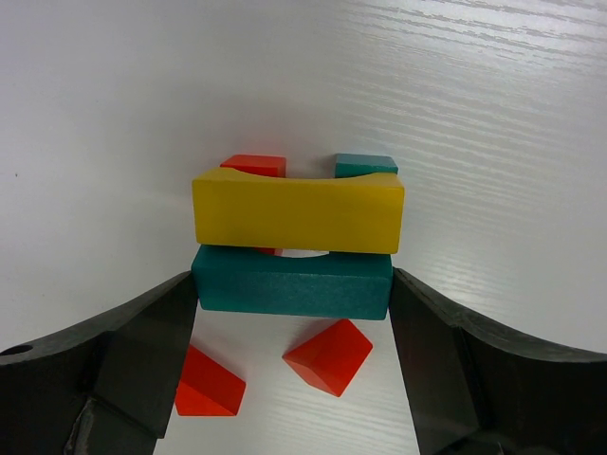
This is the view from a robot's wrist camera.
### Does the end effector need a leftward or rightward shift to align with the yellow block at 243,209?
left

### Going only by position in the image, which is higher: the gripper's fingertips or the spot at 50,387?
the gripper's fingertips

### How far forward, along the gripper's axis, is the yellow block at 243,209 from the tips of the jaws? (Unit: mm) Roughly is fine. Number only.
12

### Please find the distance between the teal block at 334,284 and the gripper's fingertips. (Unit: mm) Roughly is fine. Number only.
19

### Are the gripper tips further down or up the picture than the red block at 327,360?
up

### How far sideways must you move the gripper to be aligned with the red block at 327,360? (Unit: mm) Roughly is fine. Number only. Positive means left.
-17

